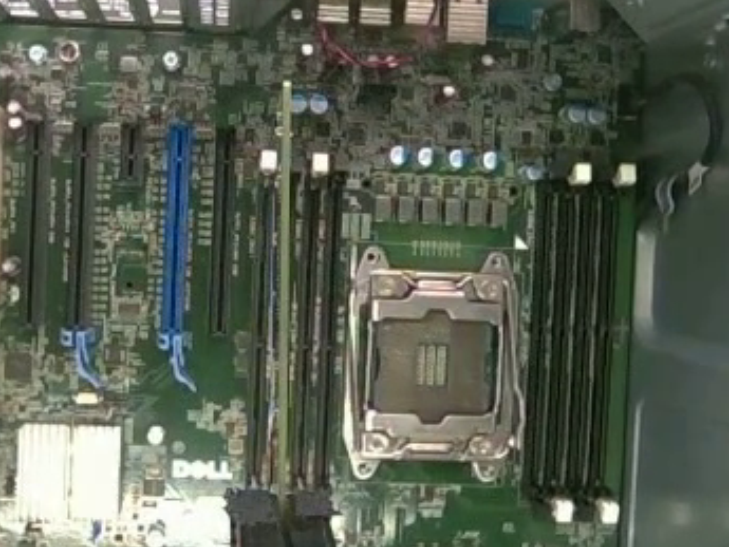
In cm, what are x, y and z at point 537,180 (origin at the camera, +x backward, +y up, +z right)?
(-38.5, 4.2, 7.6)

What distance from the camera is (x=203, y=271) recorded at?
36.1 cm

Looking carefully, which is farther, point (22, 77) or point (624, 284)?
point (624, 284)

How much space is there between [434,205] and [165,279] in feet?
0.402

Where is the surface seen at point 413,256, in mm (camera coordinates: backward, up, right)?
(-377, 8, 21)

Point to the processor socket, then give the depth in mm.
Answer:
(434, 362), 379 mm

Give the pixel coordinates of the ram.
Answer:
(286, 290)

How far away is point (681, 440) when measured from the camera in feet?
1.179

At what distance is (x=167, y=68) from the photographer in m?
0.356

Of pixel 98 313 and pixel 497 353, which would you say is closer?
pixel 98 313

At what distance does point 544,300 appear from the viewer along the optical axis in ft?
1.274

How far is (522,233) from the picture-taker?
0.387 metres

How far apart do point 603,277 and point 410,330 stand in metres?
0.091

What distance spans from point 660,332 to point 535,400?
0.198 ft

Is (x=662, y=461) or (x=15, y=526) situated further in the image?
(x=662, y=461)

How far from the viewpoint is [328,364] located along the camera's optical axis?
1.218 feet

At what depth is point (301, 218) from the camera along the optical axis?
1.204 feet

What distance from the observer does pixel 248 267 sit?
36.4 centimetres

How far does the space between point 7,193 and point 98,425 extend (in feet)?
0.358
